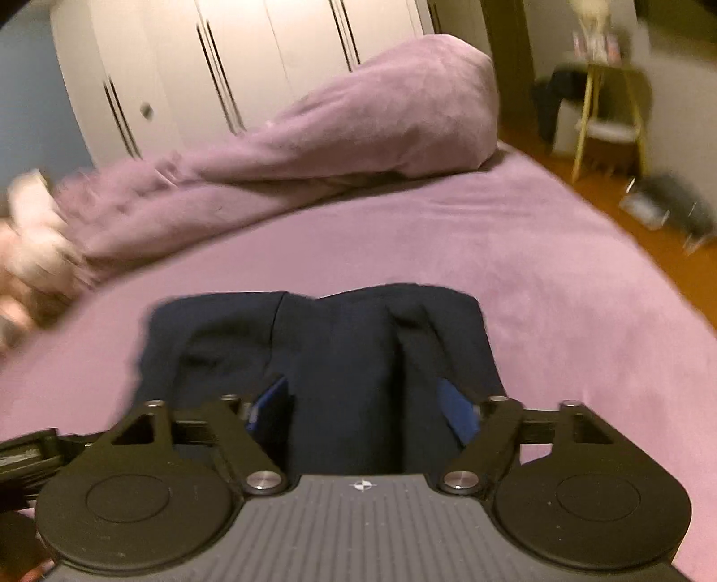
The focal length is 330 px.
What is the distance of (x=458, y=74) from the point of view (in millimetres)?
458

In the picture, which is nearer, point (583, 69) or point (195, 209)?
point (195, 209)

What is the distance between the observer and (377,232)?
0.445 meters

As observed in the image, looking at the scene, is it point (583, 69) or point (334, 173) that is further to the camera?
point (583, 69)

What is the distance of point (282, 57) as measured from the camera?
1575mm

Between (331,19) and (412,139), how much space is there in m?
1.726

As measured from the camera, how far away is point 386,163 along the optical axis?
0.523 meters

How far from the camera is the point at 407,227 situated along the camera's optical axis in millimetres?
432

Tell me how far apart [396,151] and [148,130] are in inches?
86.12

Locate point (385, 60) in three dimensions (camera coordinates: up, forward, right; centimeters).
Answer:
(46.5, 51.7, 4.4)

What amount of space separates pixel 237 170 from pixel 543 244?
52.6 cm

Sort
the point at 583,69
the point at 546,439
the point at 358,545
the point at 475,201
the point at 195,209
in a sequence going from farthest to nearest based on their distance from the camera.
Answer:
1. the point at 583,69
2. the point at 195,209
3. the point at 475,201
4. the point at 546,439
5. the point at 358,545

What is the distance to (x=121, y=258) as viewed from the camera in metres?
0.630

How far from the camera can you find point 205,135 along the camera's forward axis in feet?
6.038

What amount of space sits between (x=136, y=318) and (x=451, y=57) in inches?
28.08

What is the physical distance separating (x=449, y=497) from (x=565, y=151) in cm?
226.3

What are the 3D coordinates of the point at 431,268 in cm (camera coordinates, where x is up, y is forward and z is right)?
(3.7, 35.0, 7.3)

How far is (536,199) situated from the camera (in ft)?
1.347

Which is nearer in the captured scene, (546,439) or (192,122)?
(546,439)

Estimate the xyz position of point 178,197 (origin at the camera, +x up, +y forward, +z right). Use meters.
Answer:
(0.220, 0.598, -0.384)

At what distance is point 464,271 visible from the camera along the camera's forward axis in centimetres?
33.1

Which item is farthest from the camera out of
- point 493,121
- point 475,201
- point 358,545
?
point 493,121

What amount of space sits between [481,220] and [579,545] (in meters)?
0.408
